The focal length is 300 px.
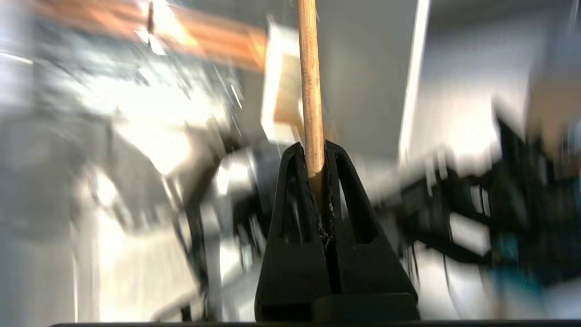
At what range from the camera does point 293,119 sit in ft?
1.726

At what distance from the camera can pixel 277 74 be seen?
19.63 inches

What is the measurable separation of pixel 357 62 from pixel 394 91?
0.095 meters

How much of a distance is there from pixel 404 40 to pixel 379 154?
0.490 feet

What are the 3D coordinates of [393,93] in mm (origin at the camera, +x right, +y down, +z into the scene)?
(136, -98, 386)

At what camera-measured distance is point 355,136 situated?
17.75 inches

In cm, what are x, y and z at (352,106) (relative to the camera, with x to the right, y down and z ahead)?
(9.8, -9.4, 45.6)

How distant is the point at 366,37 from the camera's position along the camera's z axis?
43.2 centimetres

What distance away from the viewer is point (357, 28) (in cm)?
44.9

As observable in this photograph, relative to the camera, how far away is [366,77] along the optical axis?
431 mm

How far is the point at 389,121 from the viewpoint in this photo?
39.3 centimetres

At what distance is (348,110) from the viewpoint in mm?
464

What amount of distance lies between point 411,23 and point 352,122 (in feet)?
0.506

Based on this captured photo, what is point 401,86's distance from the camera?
0.375m

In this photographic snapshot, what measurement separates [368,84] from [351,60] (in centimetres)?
6.1

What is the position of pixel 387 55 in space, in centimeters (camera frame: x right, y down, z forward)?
(13.2, -15.0, 39.4)
